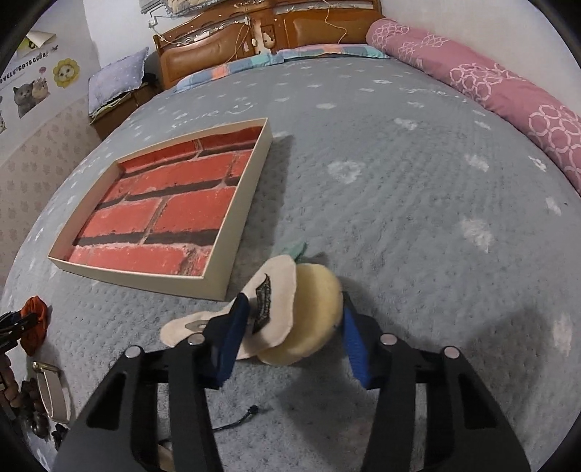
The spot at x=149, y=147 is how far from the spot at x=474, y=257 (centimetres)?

45.8 centimeters

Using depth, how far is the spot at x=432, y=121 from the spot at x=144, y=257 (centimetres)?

44.4 centimeters

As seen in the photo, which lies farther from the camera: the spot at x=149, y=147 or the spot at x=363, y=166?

the spot at x=149, y=147

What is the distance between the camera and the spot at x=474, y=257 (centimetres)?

13.0 centimeters

